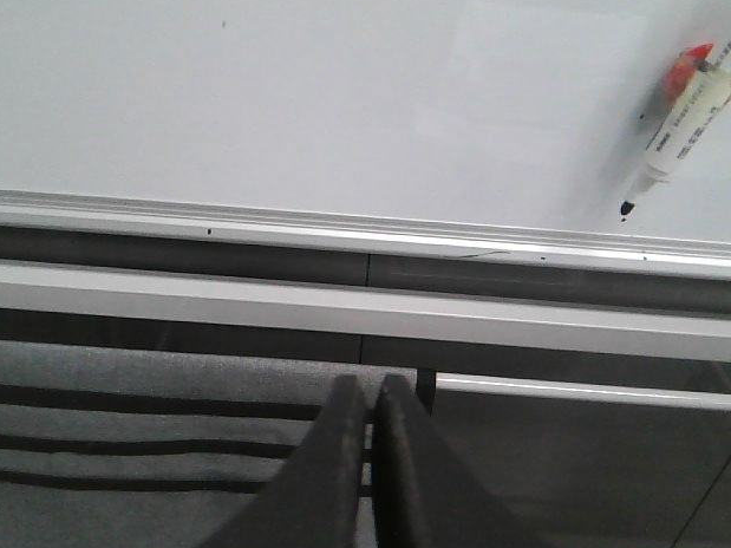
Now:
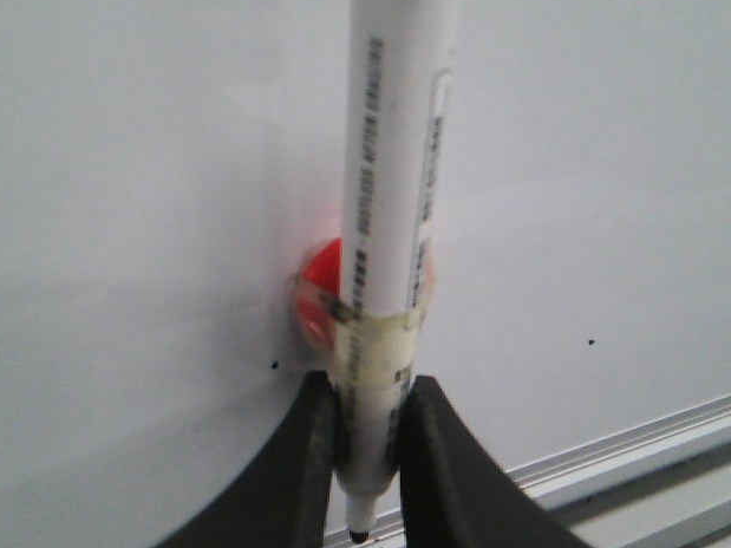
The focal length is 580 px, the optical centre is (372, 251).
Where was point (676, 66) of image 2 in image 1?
out of view
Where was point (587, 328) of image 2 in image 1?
out of view
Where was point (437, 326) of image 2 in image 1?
[726, 122]
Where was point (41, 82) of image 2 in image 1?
out of view
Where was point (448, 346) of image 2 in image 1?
[727, 138]
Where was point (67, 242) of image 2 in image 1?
[579, 21]
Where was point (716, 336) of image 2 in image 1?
out of view
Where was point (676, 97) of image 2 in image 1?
out of view
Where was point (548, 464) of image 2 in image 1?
out of view
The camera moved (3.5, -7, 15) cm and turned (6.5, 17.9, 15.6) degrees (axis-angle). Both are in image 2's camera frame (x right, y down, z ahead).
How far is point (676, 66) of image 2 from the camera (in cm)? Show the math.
Match in image 1: out of view, so can't triangulate
Estimated depth: about 13.5 cm
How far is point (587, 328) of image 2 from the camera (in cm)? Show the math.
Match in image 1: out of view, so can't triangulate
Estimated depth: about 16.4 cm
